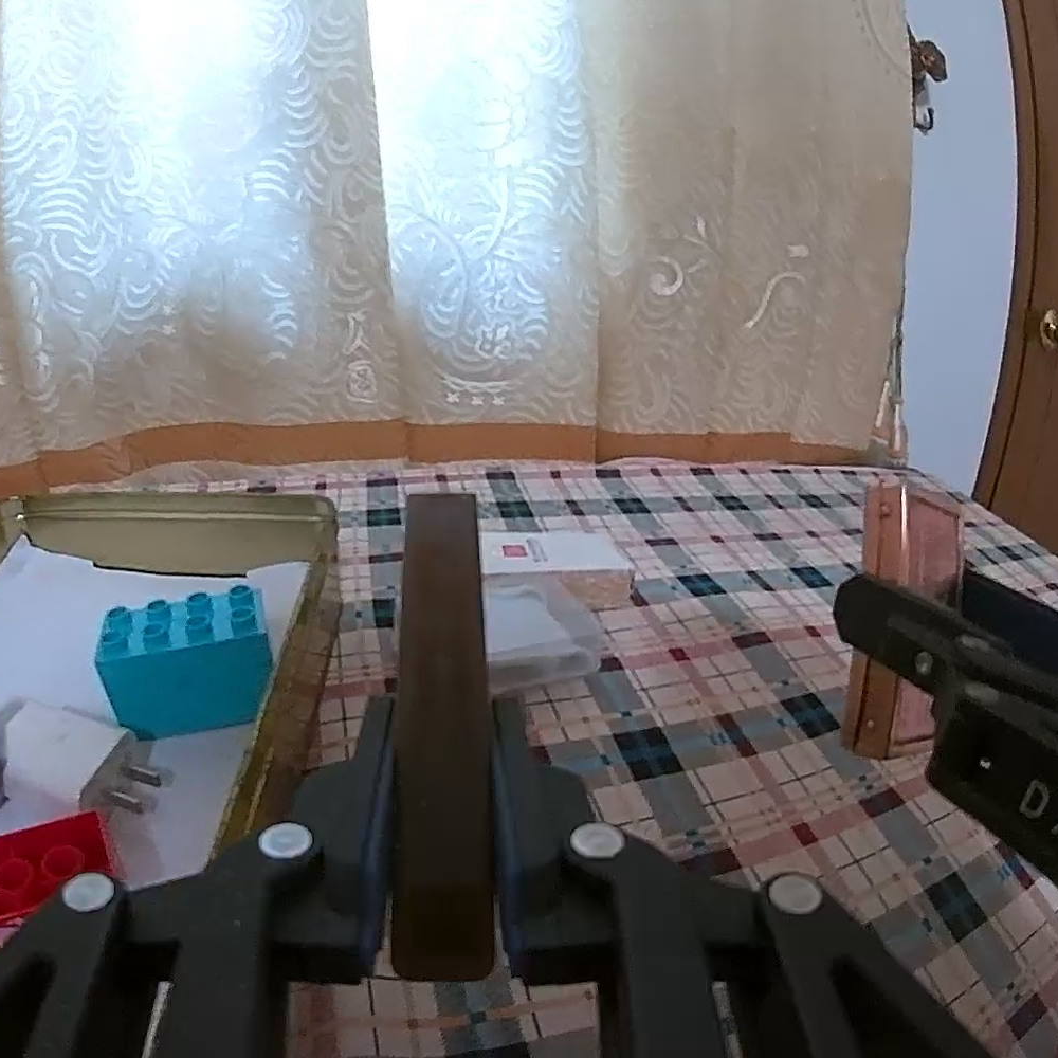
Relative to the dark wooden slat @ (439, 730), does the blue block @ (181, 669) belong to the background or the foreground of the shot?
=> The background
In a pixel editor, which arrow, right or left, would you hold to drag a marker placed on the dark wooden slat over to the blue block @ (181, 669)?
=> Left
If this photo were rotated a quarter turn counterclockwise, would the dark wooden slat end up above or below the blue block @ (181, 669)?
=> Above
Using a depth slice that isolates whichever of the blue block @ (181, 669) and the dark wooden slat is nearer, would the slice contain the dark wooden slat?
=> Yes
